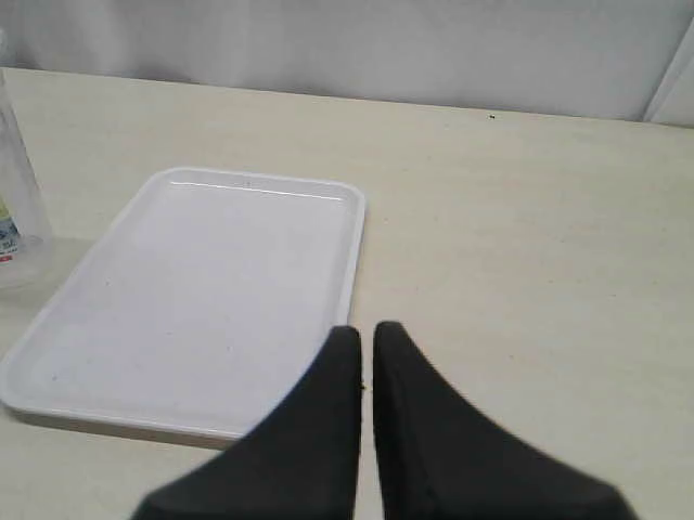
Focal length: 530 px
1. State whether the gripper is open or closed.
Nearly closed
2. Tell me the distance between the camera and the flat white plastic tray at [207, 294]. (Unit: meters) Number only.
0.399
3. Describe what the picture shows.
A dark two-fingered gripper is above a pale wooden table with a shallow white tray on it, a clear plastic container at the left edge and a whitish-grey backdrop behind.
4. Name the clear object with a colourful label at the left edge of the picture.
A clear plastic container
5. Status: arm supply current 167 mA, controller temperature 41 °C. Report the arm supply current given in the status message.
The arm supply current is 167 mA.
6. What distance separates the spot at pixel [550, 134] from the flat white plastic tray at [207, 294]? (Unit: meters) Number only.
0.451
